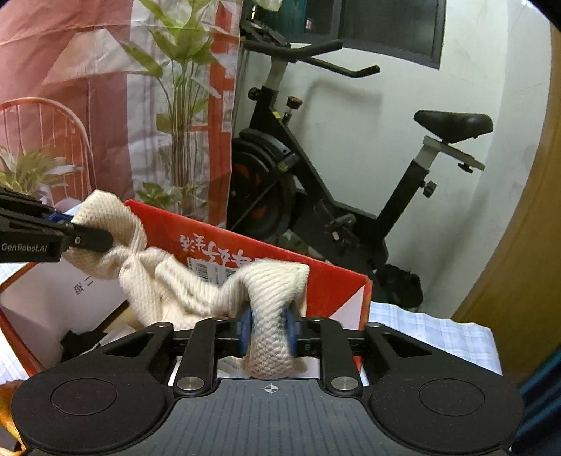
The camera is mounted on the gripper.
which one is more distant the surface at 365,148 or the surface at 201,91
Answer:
the surface at 365,148
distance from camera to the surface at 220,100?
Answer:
75.8 cm
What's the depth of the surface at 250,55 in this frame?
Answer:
91.8 cm
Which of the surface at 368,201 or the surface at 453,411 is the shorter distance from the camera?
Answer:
the surface at 453,411
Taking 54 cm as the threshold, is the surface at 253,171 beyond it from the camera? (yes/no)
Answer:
yes
